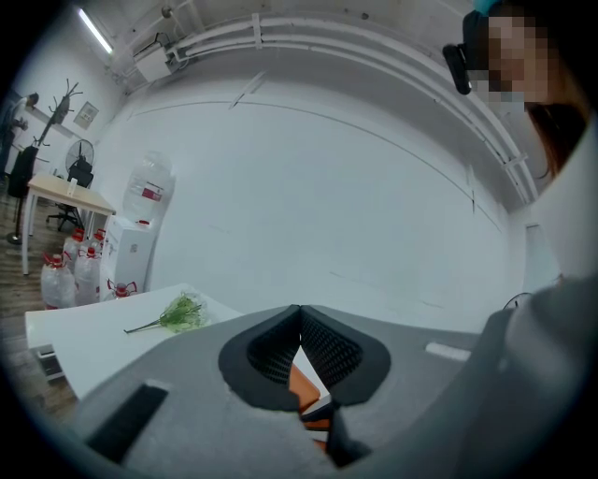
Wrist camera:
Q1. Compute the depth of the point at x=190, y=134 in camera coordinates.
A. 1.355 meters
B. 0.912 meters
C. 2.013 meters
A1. B

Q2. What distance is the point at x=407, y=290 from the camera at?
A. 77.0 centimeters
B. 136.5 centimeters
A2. A

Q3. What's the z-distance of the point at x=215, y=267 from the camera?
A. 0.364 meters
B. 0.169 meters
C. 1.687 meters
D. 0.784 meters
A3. D

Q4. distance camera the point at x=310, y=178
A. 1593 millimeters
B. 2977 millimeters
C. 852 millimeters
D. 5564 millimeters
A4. C

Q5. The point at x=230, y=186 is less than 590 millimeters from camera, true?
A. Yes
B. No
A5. B

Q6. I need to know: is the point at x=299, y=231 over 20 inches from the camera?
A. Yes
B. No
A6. A

